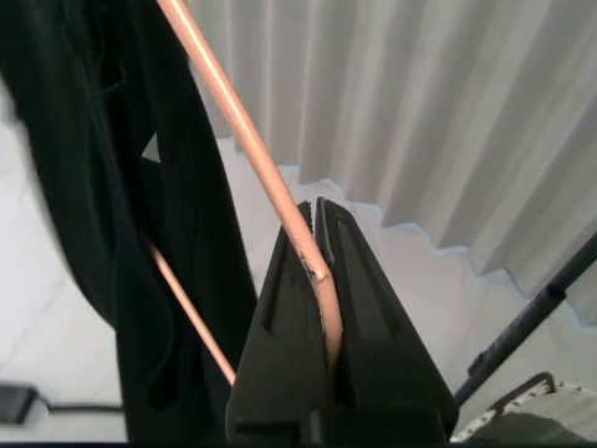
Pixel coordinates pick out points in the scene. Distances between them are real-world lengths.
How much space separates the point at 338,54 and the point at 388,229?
69.4 cm

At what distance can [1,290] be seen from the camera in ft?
4.229

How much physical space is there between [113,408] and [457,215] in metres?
1.256

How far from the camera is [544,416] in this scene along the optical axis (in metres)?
0.863

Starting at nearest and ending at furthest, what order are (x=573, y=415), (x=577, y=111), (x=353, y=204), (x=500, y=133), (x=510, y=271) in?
(x=573, y=415) < (x=577, y=111) < (x=500, y=133) < (x=510, y=271) < (x=353, y=204)

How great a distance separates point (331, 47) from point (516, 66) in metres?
0.572

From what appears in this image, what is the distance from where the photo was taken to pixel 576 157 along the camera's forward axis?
1129 mm

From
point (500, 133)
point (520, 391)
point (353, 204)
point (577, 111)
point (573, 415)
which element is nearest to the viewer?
point (520, 391)

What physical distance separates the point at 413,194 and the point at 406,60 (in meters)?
0.500

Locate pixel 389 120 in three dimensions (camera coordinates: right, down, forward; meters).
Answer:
(0.319, -0.363, 1.429)

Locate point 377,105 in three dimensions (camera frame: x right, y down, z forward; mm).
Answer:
(269, -407, 1397)

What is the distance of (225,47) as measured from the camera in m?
1.591

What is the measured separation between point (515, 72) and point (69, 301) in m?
1.507

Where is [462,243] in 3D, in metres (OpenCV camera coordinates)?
(0.617, 0.074, 1.550)

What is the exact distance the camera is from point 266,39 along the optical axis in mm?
1470

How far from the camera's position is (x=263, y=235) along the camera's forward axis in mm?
1579

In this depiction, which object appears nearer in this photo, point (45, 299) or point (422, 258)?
point (45, 299)

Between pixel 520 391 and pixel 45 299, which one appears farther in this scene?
pixel 45 299

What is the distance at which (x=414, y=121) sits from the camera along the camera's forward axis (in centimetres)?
134.2

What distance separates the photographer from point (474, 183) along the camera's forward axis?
1348mm

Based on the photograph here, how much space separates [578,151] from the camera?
43.96 inches

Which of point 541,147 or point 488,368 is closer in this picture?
point 488,368

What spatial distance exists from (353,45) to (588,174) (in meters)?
0.791
